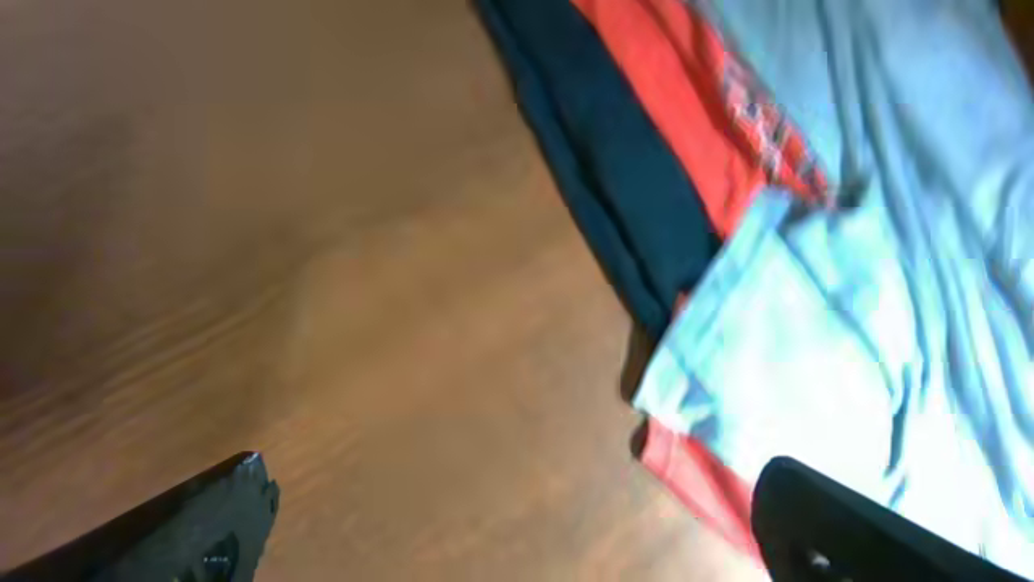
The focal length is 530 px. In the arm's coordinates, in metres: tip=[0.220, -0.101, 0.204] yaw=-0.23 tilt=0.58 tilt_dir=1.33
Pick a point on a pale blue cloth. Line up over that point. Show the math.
Pale blue cloth: pixel (840, 307)
Where the gripper would land: (510, 406)
Error right in the picture ≈ 0.183 m
Error up in the picture ≈ 0.056 m
Picture right, in the arm's axes = (cos(yaw), sin(yaw)) = (cos(-0.23), sin(-0.23)) = (0.974, -0.228)
Picture up, in the arm's axes = (-sin(yaw), cos(yaw)) = (0.228, 0.974)
Move = error right × picture right + error up × picture up = 0.183 × (0.974, -0.228) + 0.056 × (0.228, 0.974) = (0.191, 0.013) m
Goal = tip + move = (0.220, -0.101) + (0.191, 0.013) = (0.411, -0.088) m
Length of the move = √(0.191² + 0.013²) = 0.191 m
Already lined up (within 0.02 m)? 0.191 ≥ 0.02, so no
